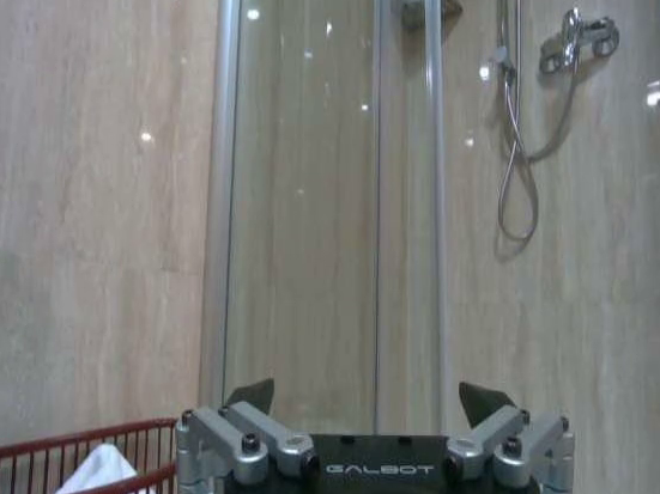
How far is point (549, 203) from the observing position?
666mm

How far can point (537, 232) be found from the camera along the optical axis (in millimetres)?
673

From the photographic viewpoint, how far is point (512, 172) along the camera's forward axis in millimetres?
695

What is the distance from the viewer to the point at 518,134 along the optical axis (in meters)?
0.69

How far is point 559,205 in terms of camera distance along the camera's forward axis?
65.7cm

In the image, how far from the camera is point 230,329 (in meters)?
0.55

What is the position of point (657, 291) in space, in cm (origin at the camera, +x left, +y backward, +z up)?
(-51.4, -58.3, -5.2)

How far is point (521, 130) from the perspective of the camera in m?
0.69

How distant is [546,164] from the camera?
0.67 meters

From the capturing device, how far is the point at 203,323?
55.9 cm

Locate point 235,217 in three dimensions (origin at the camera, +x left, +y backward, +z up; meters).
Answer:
(0.135, -0.569, 0.032)
